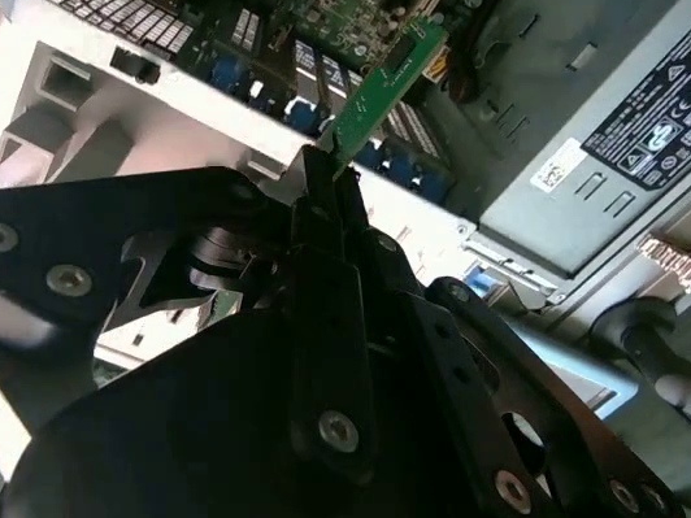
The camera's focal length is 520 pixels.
End to end, the ram spans about 4.6 centimeters.
The ram is at a depth of 15.6 centimeters.
